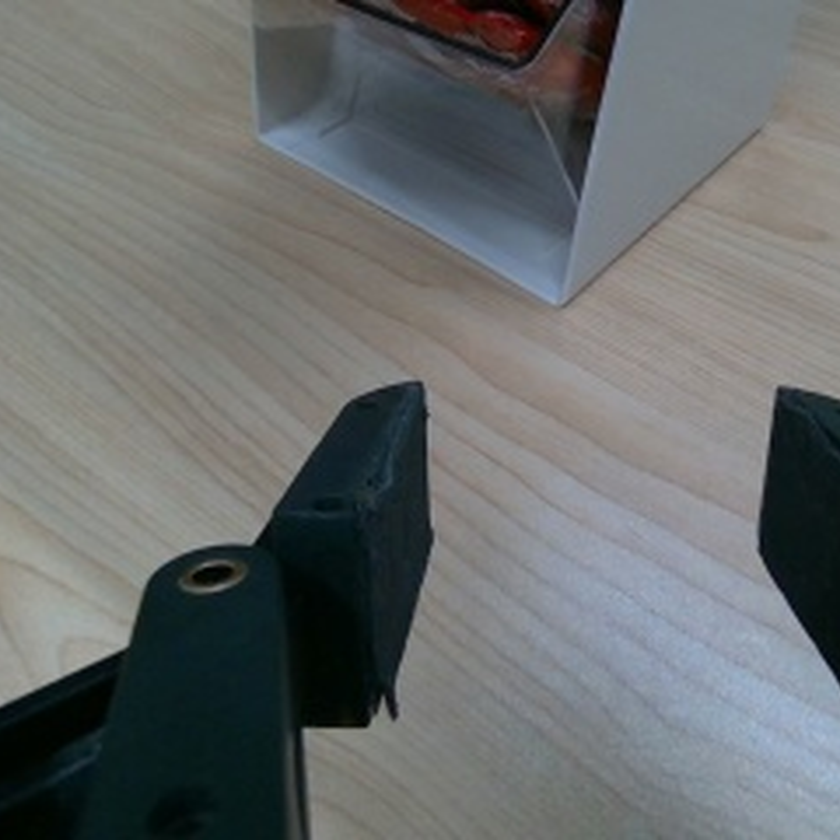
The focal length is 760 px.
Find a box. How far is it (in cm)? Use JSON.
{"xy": [537, 183], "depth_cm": 25.3}
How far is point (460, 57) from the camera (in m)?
0.166
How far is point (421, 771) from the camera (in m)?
0.145
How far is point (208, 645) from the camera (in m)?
0.060
